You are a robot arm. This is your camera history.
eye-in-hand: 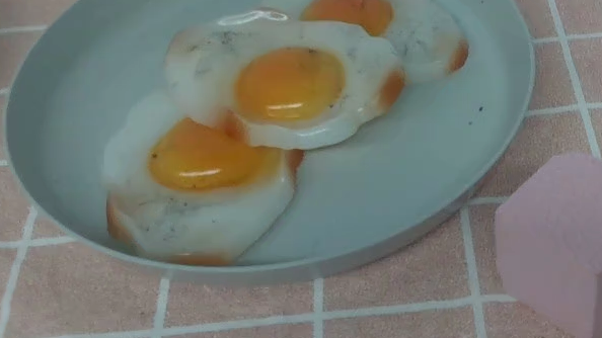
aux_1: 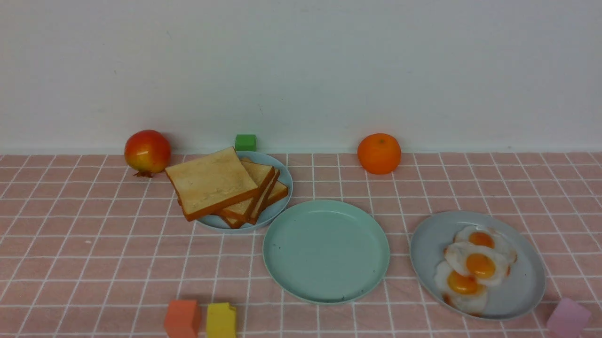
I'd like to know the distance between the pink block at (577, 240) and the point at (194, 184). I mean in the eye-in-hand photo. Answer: Roughly 5.1 inches.
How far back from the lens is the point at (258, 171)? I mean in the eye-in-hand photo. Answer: I'd estimate 12.3 inches.
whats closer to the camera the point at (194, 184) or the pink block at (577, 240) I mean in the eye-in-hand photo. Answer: The pink block at (577, 240), I think.
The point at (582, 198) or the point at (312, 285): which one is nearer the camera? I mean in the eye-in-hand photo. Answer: Pretty sure it's the point at (582, 198).
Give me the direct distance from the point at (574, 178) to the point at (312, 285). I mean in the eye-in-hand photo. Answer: Looks like 3.4 inches.
